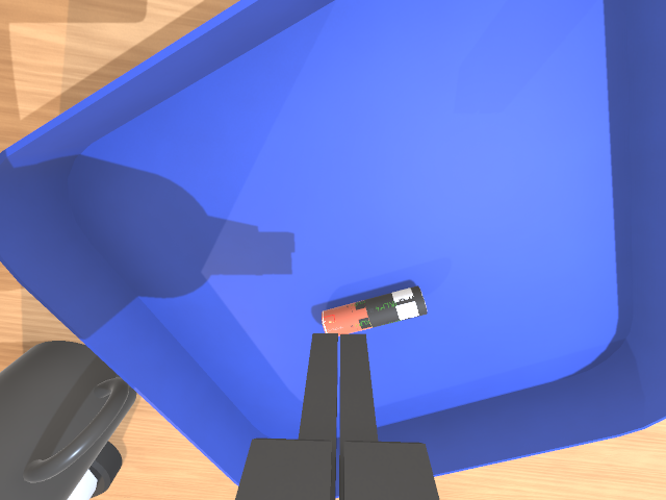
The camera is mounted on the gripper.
Pixel <84, 127> and the mug at <53, 417>: which of them is farther from the lens?
[1] pixel <84, 127>
[2] the mug at <53, 417>
2
What's the distance from my viewpoint to the battery at <375, 311>?
[1] 84.8 cm
[2] 39.2 cm
[3] 18.1 cm
[4] 8.4 cm
3
depth of pixel <582, 428>
[1] 19.6 cm
[2] 10.4 cm
1
I need the actual distance from the battery at <375, 311> to the mug at <53, 417>, not the on-screen one.
[1] 21.2 cm
[2] 35.6 cm
1
Camera distance of pixel <384, 269>?
[1] 18.7 cm
[2] 9.0 cm
1
What's the depth of the tray at <364, 200> in this frame?
[1] 16.7 cm
[2] 33.8 cm
[3] 68.2 cm
[4] 8.3 cm
1
Need depth of pixel <477, 175> from the camera.
[1] 26.9 cm
[2] 45.3 cm
[3] 76.2 cm
[4] 16.0 cm
4
